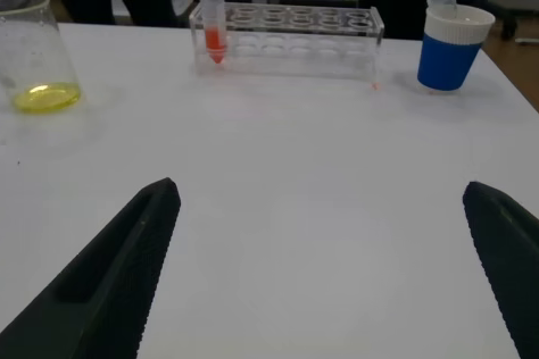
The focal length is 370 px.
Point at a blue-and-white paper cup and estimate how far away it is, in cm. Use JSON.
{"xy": [454, 35], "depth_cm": 42.3}
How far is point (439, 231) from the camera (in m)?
0.306
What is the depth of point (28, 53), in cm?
37.5
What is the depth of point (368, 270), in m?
0.275
